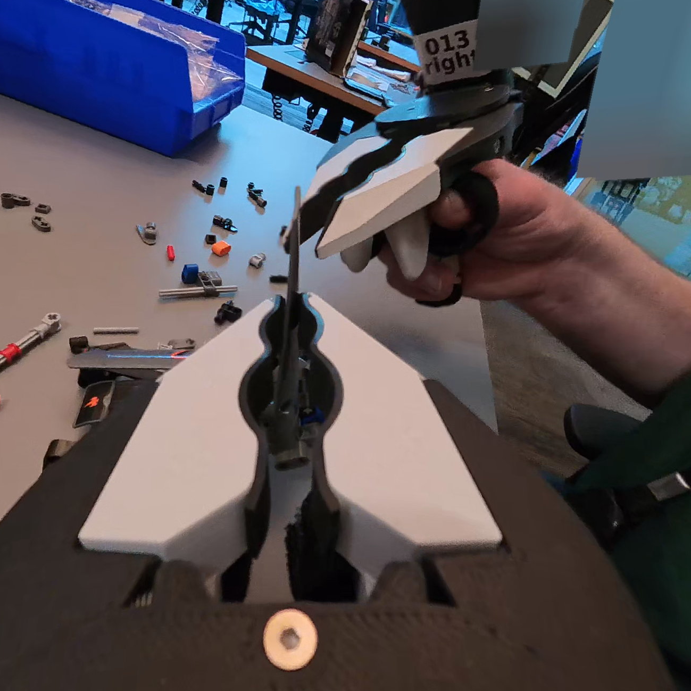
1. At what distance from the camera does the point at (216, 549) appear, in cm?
6.7 cm
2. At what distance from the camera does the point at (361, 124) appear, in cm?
162.0 cm
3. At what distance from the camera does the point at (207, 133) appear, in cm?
51.4 cm
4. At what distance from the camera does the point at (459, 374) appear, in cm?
33.2 cm
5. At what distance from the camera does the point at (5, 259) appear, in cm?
23.4 cm
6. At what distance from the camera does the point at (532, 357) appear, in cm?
207.4 cm
